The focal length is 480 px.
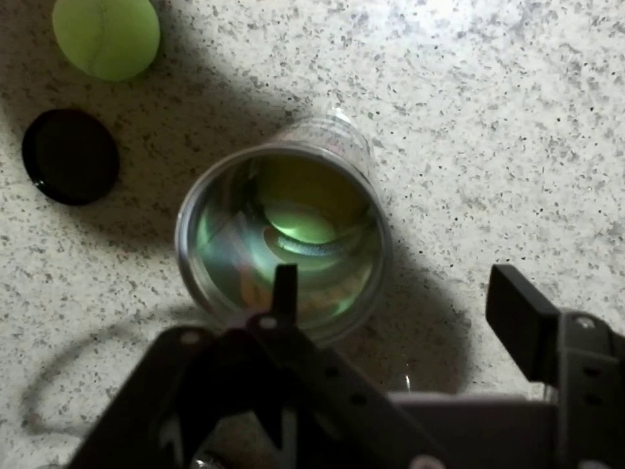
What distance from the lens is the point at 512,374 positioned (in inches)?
16.55

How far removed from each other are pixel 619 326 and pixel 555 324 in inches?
13.14

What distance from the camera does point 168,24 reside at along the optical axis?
35.6 cm

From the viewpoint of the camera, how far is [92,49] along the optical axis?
1.001ft

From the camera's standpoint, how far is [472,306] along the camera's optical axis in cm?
40.4

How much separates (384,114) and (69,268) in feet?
0.98

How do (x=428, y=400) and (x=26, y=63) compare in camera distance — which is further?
(x=26, y=63)

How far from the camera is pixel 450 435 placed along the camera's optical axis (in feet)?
0.29

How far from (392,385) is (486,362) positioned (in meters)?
0.08

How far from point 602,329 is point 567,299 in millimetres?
309

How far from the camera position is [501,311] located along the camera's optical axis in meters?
0.15

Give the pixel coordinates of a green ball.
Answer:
[304,224]

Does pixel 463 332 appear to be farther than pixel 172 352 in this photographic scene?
Yes

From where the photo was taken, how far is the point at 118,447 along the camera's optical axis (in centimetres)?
8.1

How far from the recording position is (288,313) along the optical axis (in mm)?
130

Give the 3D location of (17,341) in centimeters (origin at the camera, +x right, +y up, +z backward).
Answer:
(-27.8, -10.0, -44.5)

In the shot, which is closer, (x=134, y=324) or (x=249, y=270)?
(x=249, y=270)

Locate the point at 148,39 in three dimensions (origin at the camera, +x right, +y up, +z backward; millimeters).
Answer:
(-111, 132, -322)
